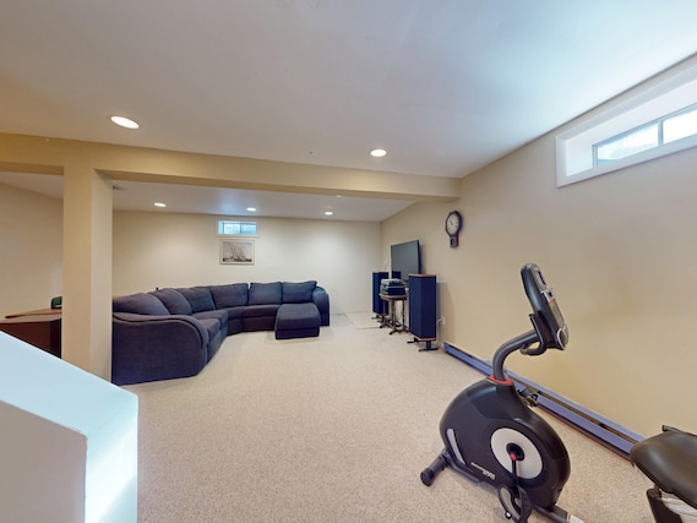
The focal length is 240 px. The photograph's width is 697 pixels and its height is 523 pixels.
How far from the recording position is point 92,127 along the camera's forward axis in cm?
179

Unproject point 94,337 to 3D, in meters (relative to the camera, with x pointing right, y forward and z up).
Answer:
(-2.28, 2.01, -0.68)

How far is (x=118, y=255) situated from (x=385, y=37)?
19.3 feet

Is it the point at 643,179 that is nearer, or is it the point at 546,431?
the point at 546,431

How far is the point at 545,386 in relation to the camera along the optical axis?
221 cm

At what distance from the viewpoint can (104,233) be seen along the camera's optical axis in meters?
2.12

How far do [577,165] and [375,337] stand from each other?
3.15 m

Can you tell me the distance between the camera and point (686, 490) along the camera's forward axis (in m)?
0.86

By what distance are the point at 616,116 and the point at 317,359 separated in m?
3.42

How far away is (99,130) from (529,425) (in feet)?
11.6

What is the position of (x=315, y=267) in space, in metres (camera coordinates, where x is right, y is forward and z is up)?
(-0.83, 5.68, -0.15)

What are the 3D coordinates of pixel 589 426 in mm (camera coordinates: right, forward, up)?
(1749, 1885, -1211)

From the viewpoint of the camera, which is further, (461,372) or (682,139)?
(461,372)

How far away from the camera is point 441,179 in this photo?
311 cm

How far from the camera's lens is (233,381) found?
2.47 meters

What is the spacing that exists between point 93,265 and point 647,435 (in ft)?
13.9

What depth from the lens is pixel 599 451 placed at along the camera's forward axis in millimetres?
1721

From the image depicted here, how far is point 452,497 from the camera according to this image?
4.43 ft

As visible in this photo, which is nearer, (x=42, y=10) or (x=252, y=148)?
(x=42, y=10)

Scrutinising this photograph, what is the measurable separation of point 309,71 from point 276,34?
0.85 ft

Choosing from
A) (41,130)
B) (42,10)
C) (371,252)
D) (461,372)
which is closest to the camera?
(42,10)

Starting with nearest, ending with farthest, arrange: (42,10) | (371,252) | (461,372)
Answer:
(42,10)
(461,372)
(371,252)

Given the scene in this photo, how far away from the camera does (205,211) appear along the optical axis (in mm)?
4671
